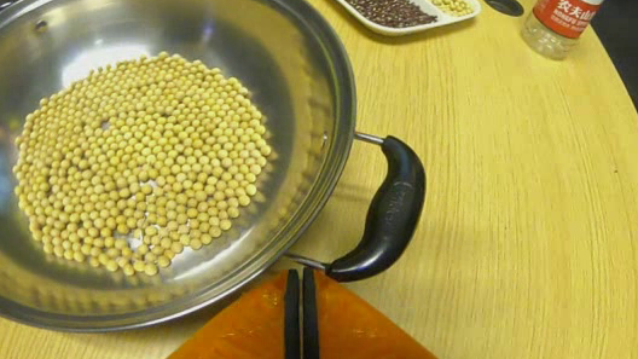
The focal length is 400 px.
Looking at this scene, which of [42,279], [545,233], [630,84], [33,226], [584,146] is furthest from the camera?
[630,84]

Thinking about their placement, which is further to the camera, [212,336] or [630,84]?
[630,84]

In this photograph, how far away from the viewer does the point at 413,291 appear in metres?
0.20

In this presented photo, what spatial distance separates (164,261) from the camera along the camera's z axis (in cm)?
18.5

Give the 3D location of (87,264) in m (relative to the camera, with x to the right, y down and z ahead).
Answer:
(-0.120, 0.057, 0.177)

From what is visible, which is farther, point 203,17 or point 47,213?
point 203,17

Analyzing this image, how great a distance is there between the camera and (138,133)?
0.22 m

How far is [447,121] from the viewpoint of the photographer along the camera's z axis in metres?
0.28

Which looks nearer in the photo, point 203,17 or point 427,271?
point 427,271

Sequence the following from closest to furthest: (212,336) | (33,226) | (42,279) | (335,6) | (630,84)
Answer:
(212,336), (42,279), (33,226), (335,6), (630,84)

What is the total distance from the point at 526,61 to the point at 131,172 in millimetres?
358

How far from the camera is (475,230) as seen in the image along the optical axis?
22.7cm

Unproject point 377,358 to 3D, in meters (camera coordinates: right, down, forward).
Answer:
(0.016, 0.057, 0.096)

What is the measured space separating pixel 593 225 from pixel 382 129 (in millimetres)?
178

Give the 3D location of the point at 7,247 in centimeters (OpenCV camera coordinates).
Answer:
(-17.0, 5.3, 16.4)

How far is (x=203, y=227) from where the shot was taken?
19.8cm

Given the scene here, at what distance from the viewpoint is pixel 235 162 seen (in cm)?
22.0

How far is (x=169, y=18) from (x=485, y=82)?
263 mm

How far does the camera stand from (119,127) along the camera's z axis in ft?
0.73

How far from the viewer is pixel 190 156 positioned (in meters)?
0.22

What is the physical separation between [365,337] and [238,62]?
8.19 inches

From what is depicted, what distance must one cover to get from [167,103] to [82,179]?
0.260ft

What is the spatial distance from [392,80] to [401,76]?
0.035 feet
